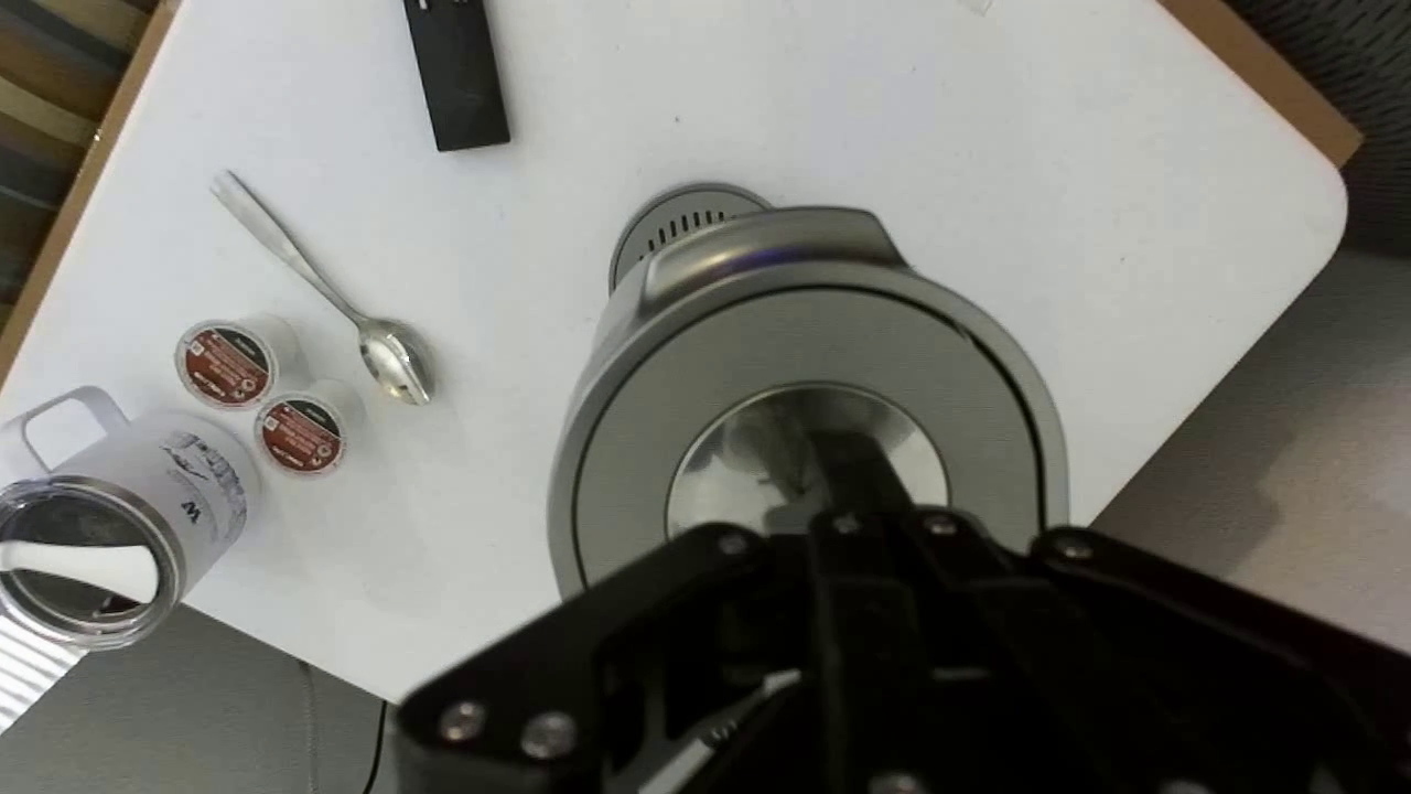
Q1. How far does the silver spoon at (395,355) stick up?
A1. 2.1cm.

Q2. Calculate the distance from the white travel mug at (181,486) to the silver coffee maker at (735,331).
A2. 37.4cm.

